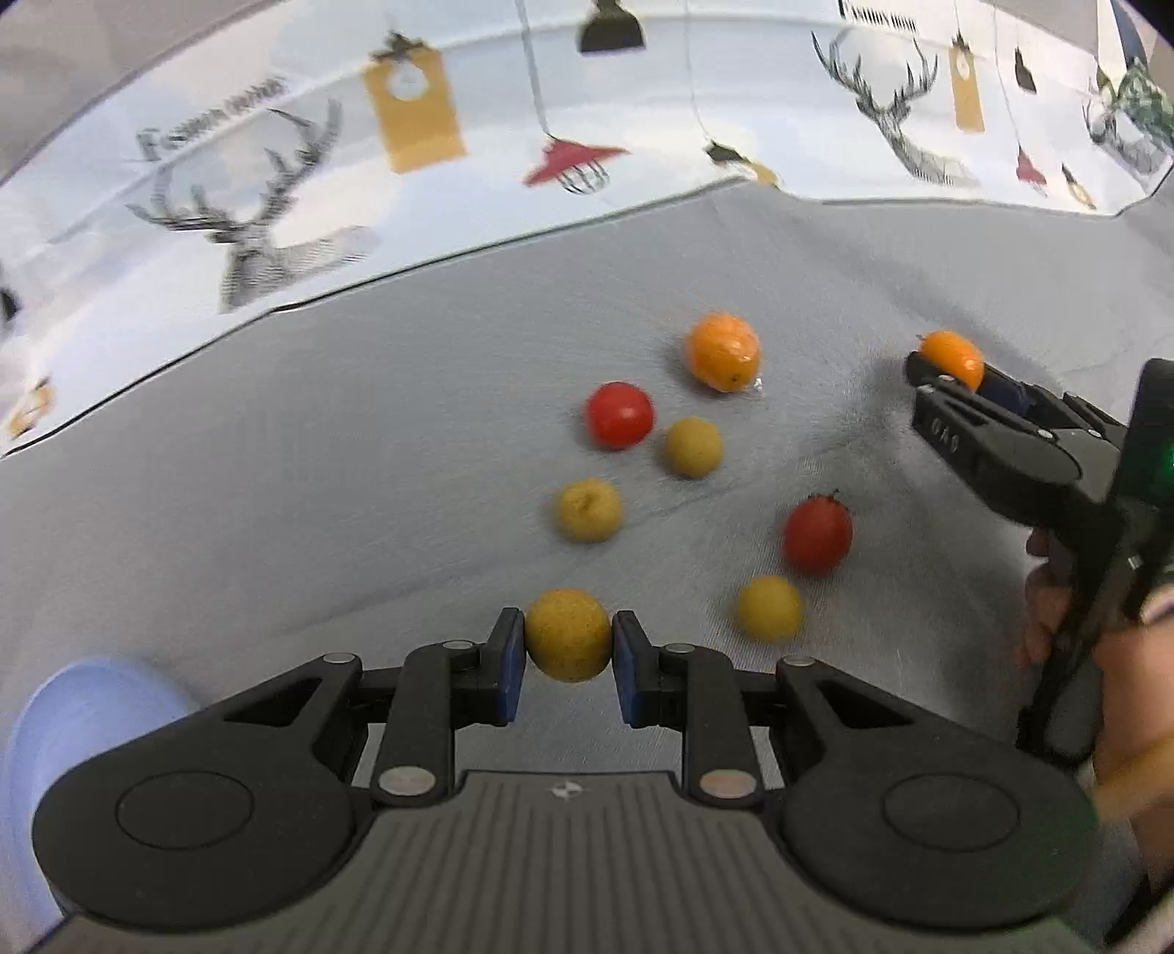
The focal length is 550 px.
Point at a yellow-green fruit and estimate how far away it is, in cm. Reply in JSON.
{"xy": [694, 447], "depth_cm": 23.2}
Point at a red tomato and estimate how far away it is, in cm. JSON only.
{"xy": [618, 415], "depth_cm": 23.7}
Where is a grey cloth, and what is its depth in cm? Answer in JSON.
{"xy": [294, 478], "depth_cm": 24.7}
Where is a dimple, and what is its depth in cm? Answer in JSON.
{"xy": [588, 509], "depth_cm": 22.1}
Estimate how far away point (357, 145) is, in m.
0.344
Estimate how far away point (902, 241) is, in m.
0.328
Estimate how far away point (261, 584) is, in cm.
22.2
